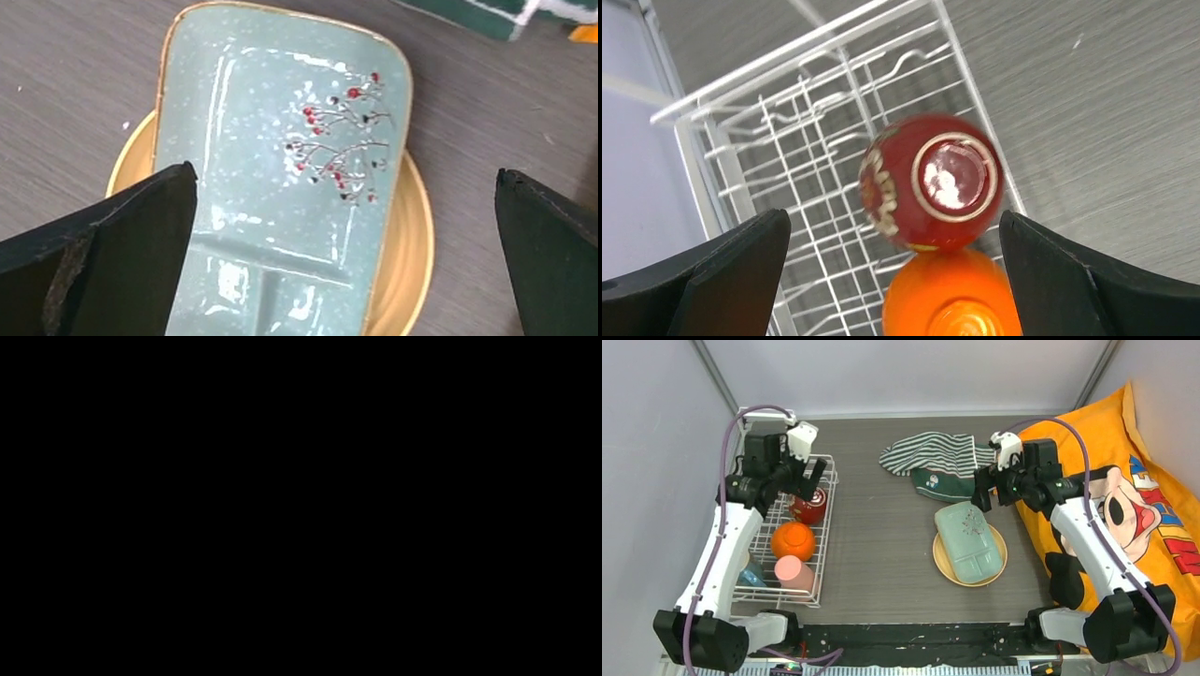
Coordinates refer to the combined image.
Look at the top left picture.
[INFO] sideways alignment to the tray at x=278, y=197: left 0.040 m
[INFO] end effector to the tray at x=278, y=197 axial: 0.073 m
